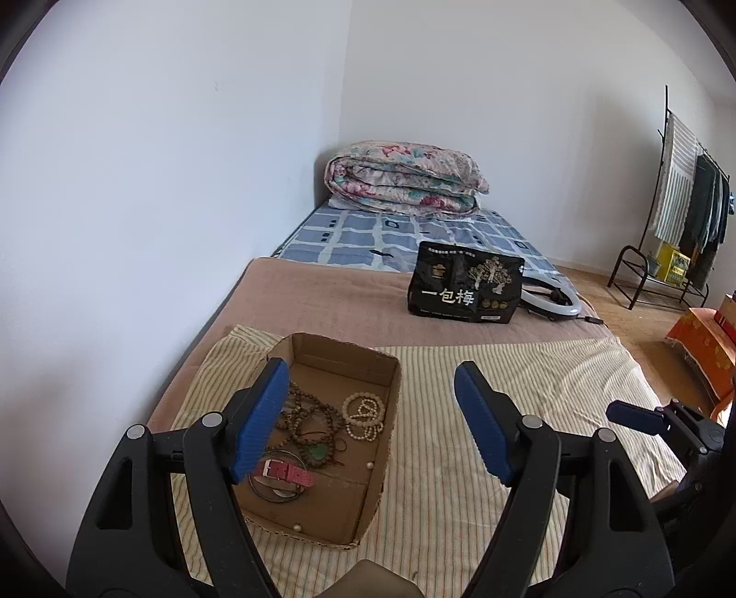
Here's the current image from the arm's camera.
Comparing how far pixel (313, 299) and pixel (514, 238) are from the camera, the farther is pixel (514, 238).
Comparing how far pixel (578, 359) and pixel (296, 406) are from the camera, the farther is pixel (578, 359).
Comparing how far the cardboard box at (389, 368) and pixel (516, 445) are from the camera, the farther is the cardboard box at (389, 368).
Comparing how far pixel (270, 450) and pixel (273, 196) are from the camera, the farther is pixel (273, 196).
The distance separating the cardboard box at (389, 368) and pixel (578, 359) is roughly seventeen inches.
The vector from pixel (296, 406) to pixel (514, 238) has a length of forty-eight inches.
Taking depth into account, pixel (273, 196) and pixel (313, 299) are fifteen inches apart.
